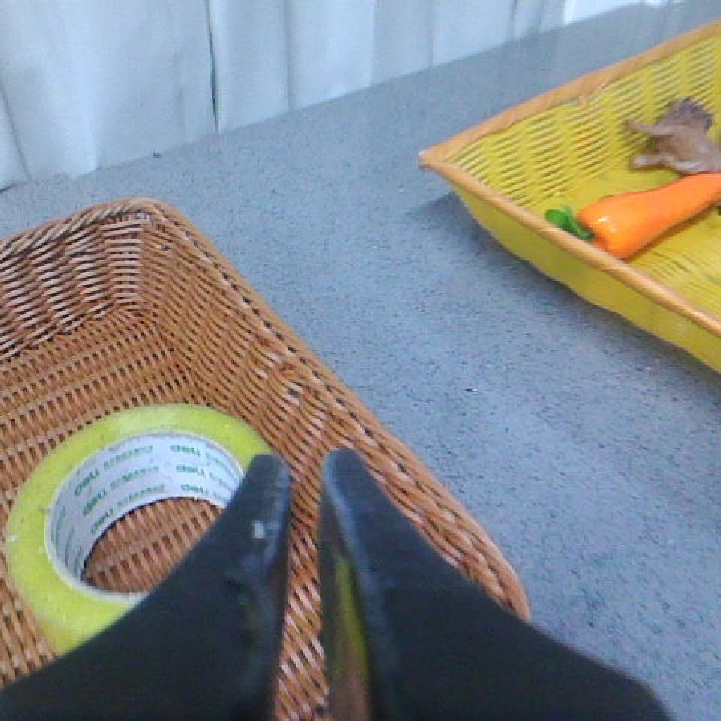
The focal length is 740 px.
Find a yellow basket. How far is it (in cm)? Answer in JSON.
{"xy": [702, 289], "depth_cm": 46.7}
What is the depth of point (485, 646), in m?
0.061
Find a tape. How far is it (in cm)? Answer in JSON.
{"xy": [138, 457], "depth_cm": 32.6}
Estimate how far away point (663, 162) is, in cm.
55.7
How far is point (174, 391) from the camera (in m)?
0.408
